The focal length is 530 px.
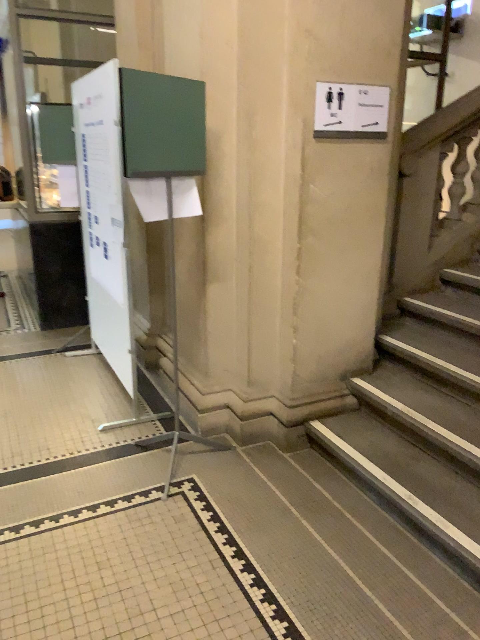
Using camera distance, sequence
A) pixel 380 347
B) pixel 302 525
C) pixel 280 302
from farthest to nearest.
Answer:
pixel 380 347 → pixel 280 302 → pixel 302 525

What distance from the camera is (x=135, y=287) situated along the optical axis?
2830 millimetres

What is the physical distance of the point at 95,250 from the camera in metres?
3.62

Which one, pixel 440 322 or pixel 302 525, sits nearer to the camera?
pixel 302 525

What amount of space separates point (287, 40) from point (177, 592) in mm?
2337

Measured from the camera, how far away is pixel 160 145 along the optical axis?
2.25m

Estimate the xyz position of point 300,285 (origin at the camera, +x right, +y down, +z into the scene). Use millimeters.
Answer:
(299, -168, 2707)

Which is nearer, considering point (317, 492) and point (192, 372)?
point (317, 492)

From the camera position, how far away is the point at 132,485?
8.23ft

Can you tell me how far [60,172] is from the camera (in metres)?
4.38

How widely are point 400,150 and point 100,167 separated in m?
1.83

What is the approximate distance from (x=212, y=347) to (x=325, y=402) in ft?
2.24

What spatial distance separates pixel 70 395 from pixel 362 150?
2304 millimetres

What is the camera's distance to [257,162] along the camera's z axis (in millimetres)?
2625

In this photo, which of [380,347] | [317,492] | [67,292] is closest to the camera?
[317,492]

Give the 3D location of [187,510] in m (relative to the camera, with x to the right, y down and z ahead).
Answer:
(-0.24, 0.85, 2.36)

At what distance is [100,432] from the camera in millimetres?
2973

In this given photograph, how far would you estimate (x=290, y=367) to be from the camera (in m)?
2.91

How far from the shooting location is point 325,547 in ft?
7.02

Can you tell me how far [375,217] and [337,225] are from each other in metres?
0.23

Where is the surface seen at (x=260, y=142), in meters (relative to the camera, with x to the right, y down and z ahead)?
(0.09, -0.85, 2.59)

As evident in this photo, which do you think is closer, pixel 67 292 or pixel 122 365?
pixel 122 365

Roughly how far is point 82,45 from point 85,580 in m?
3.83
